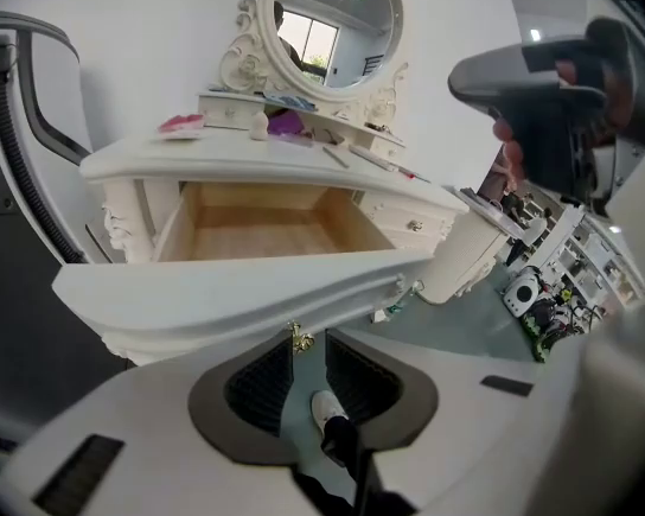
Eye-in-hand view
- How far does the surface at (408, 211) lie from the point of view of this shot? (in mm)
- 430 mm
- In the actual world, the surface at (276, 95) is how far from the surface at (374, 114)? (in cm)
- 40 cm
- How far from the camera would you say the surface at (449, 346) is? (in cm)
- 108 cm
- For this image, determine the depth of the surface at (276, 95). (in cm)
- 37 cm
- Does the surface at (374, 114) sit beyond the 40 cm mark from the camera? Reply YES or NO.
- YES
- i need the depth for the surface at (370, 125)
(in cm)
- 53 cm
